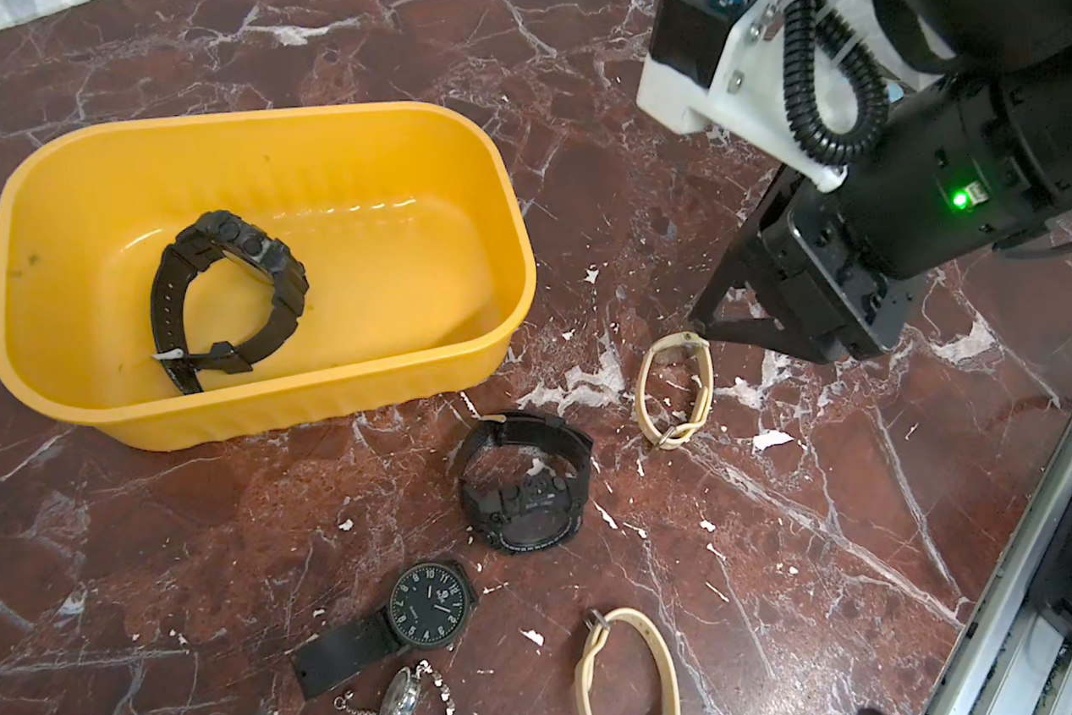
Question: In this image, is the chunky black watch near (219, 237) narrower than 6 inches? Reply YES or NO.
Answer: YES.

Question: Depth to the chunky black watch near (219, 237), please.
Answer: 11.7 inches.

